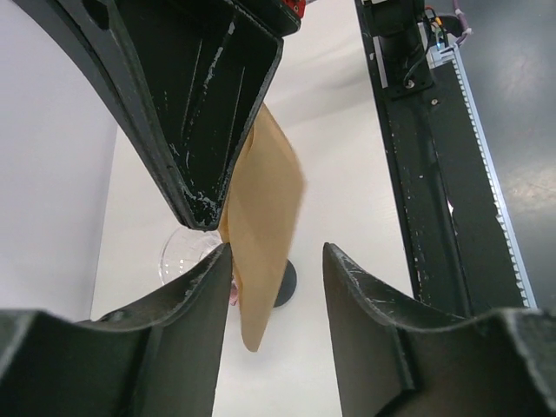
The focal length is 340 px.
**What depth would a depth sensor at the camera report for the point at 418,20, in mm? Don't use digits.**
Five hundred nine millimetres.

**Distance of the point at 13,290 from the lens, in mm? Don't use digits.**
Six hundred sixty-six millimetres.

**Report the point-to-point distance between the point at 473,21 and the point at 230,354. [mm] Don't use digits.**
Six hundred ninety-seven millimetres.

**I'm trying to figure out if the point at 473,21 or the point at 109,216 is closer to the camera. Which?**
The point at 473,21.

